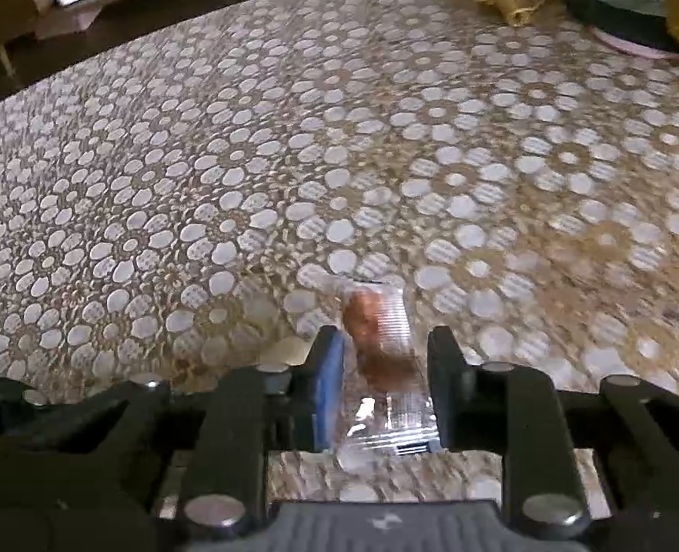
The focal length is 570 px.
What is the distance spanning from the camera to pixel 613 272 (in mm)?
187

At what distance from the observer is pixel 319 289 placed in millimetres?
214

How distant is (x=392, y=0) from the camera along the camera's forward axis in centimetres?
33.6

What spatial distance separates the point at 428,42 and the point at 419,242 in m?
0.142

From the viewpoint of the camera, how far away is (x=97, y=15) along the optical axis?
1.683m

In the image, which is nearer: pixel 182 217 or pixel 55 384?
pixel 55 384

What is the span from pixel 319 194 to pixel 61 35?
1.865 m

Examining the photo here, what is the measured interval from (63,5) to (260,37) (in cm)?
152.4

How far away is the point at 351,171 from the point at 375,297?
11.3cm

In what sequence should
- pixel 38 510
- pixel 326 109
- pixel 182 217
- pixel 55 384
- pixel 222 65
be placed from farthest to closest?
pixel 222 65 → pixel 326 109 → pixel 182 217 → pixel 55 384 → pixel 38 510

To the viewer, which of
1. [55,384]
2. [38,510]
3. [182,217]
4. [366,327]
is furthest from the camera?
[182,217]

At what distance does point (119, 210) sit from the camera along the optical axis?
0.888 ft

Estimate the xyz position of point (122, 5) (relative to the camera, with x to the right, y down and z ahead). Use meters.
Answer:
(-0.738, -0.868, 1.664)

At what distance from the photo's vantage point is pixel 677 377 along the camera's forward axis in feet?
0.520

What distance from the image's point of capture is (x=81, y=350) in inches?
8.77

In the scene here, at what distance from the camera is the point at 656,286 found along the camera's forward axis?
17.9 cm

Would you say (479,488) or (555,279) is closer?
(479,488)

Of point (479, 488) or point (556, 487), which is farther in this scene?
point (479, 488)

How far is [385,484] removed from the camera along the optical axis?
165 mm

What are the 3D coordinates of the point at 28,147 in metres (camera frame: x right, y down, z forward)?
(-0.207, -0.078, 0.335)

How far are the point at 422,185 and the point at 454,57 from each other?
96 millimetres

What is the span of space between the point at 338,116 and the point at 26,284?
0.577ft

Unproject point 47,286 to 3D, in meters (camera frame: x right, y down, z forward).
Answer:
(-0.139, 0.009, 0.251)
